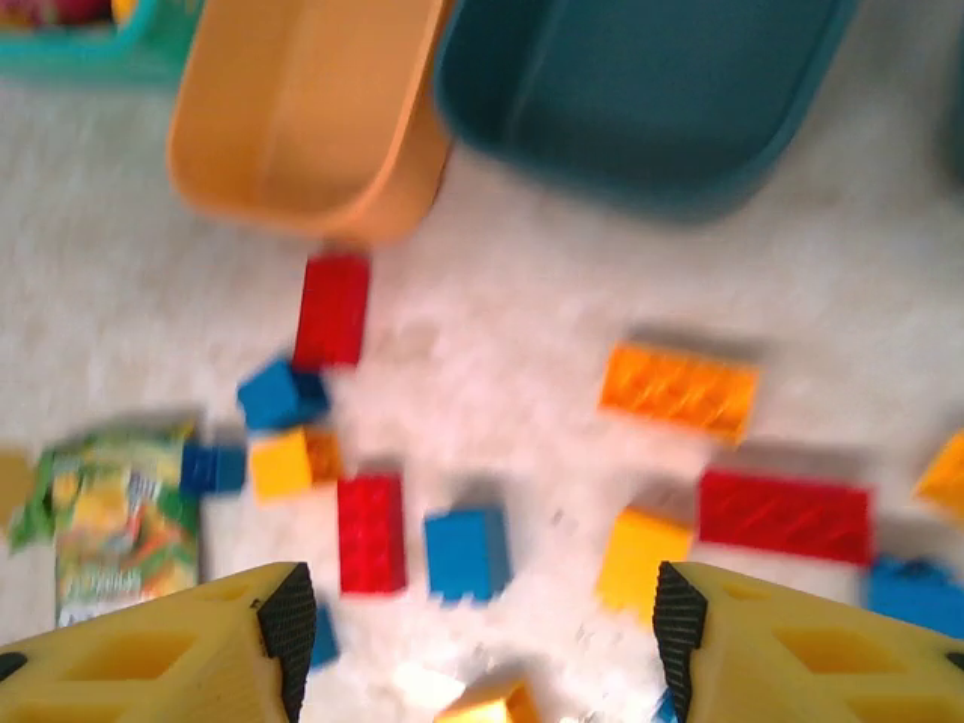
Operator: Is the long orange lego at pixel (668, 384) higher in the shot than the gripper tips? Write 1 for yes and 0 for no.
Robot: 1.
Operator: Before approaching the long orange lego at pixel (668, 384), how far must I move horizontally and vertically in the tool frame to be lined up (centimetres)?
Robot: To line the gripper up with the long orange lego at pixel (668, 384) in its own frame, it should move 8.2 centimetres right and 4.8 centimetres down.
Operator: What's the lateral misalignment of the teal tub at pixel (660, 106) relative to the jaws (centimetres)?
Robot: The arm's lateral step to align the jaws with the teal tub at pixel (660, 106) is 9.0 centimetres right.
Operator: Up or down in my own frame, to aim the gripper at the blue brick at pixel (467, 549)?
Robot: In the end effector's frame, the vertical direction toward the blue brick at pixel (467, 549) is down.
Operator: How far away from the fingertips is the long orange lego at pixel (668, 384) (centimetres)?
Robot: From the end effector fingertips to the long orange lego at pixel (668, 384) it is 18.9 centimetres.
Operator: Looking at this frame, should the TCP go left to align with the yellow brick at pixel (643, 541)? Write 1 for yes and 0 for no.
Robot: 0
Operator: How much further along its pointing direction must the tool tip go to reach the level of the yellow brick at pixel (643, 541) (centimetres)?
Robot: The fingertips would come level with the yellow brick at pixel (643, 541) after a forward move of 12.2 centimetres.
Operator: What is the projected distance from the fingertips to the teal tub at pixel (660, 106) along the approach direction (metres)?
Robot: Looking down the gripper's axis, the fingertips are behind the teal tub at pixel (660, 106) by 0.255 metres.
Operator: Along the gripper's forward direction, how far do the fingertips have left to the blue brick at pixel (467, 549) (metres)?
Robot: The along-axis distance from the fingertips to the blue brick at pixel (467, 549) works out to 0.144 metres.
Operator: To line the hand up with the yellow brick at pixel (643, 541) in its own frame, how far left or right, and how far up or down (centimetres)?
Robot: Aligning the claw with the yellow brick at pixel (643, 541) in the gripper's frame takes 6.8 centimetres right and 10.1 centimetres down.
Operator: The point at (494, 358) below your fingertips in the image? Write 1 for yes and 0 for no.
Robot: 0.
